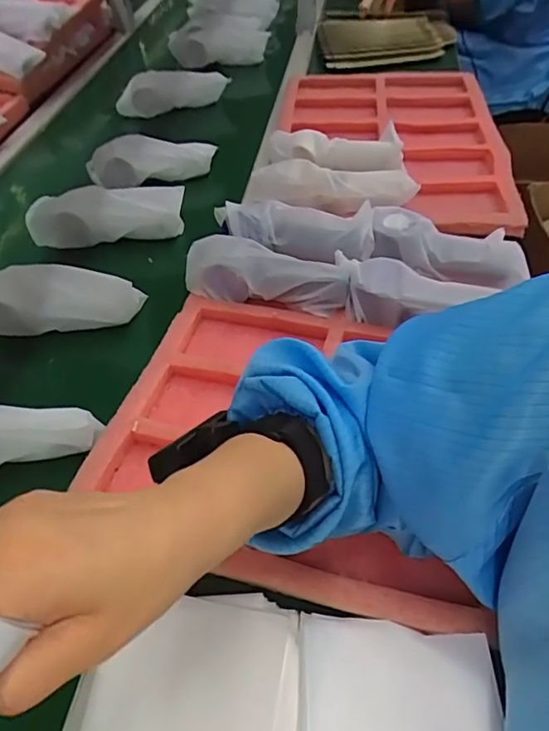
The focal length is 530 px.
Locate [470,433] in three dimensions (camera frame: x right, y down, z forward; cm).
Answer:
(9.9, 3.5, 26.8)

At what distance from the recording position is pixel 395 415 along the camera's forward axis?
12.21 inches

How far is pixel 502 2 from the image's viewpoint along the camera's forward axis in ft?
3.666

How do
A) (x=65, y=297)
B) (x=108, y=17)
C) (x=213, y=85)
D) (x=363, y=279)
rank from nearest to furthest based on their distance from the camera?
1. (x=363, y=279)
2. (x=65, y=297)
3. (x=213, y=85)
4. (x=108, y=17)

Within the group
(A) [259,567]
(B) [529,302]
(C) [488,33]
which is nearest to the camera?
(B) [529,302]

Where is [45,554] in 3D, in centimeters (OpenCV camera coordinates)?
(-8.7, 7.2, 20.0)

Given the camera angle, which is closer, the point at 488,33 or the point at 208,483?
the point at 208,483

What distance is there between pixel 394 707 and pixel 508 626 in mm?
94

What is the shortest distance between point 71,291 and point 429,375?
1.311 ft

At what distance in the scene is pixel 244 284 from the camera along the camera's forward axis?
1.781 ft

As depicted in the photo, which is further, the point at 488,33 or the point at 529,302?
the point at 488,33

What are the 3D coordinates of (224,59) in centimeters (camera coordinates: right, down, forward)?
(-10.0, -61.0, 105.2)

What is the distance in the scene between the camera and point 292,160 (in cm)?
67.1

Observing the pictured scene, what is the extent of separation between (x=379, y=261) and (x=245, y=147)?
57.3cm

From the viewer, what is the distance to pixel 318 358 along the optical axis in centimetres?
36.3

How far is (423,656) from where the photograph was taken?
0.336 metres

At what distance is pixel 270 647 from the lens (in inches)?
13.82

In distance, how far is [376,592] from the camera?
1.171ft

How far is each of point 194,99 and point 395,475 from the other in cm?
80.9

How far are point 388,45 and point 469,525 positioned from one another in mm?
993

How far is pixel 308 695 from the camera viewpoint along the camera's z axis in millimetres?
337

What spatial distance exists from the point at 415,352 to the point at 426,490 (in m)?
0.082

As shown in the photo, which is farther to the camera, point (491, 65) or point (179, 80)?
point (491, 65)
